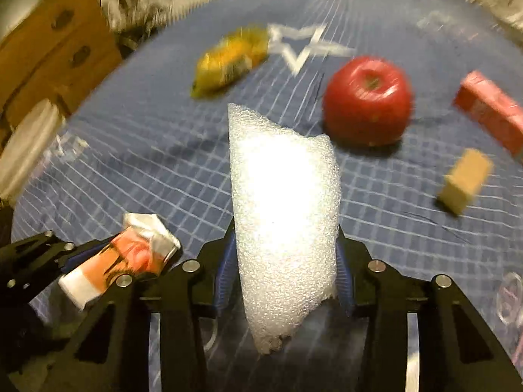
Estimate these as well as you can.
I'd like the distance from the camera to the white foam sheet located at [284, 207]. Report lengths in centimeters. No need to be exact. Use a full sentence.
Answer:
The distance between the lens and the white foam sheet located at [284, 207] is 11 cm.
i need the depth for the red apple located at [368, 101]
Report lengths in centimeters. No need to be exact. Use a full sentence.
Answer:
From the lens, the red apple located at [368, 101] is about 17 cm away.
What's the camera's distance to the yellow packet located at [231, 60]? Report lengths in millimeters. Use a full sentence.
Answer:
Relative to the camera, the yellow packet located at [231, 60] sits at a depth of 251 mm.
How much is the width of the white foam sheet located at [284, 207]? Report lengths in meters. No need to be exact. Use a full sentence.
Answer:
To grasp the white foam sheet located at [284, 207], the gripper must open about 0.05 m.
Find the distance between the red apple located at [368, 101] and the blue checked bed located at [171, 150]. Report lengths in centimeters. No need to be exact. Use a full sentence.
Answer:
The actual distance between the red apple located at [368, 101] and the blue checked bed located at [171, 150] is close to 18 cm.
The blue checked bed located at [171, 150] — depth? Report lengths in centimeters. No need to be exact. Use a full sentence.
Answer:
The blue checked bed located at [171, 150] sits 21 cm from the camera.
